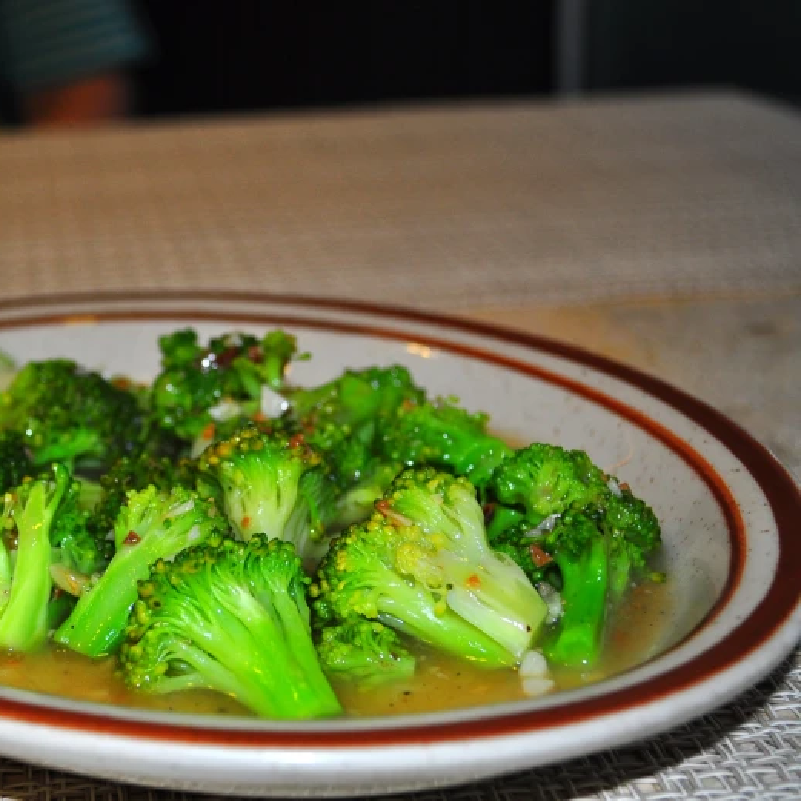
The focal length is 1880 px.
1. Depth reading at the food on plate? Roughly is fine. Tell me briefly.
Somewhere near 15in.
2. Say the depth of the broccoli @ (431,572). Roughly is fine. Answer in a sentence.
The camera is 14in from the broccoli @ (431,572).
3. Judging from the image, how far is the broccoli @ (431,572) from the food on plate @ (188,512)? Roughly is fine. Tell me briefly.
Roughly 2in in a straight line.
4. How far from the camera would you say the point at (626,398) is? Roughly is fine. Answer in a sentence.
I'd estimate 17in.
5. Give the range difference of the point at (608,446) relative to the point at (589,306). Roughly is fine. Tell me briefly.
Looks like -6in.
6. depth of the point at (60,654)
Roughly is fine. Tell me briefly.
Approximately 14in.
